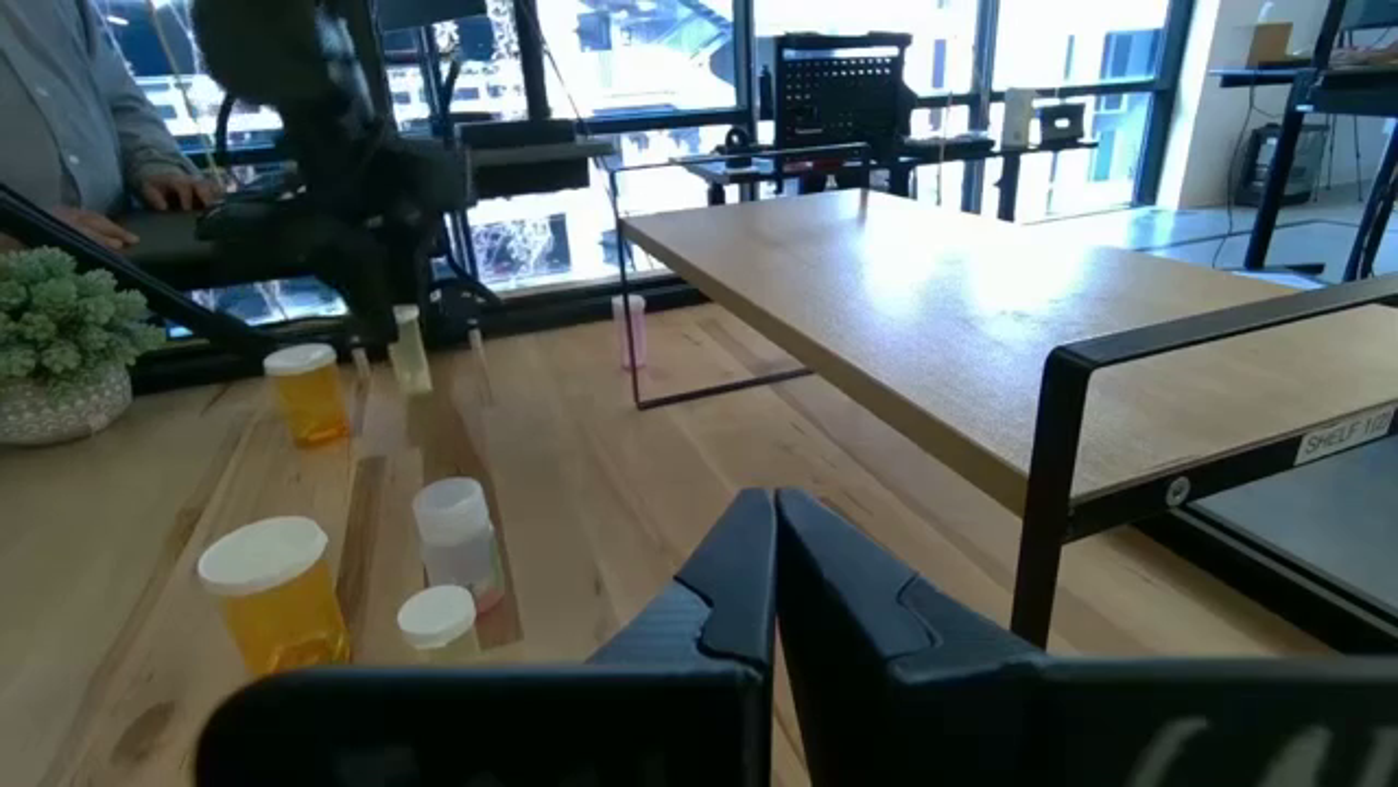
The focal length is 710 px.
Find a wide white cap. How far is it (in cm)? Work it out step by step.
Location: (448, 503)
Opposite edges: (416, 521), (485, 501)
Size in pixels = √((485 − 416)² + (521 − 501)²) = 72 px
Real size ≈ 3.2 cm
Depth = focal length × real size / size in pixels = 710 × 3.2 / 72 = 31.6 cm
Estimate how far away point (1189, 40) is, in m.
3.88
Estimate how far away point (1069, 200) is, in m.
4.19
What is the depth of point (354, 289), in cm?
46.8
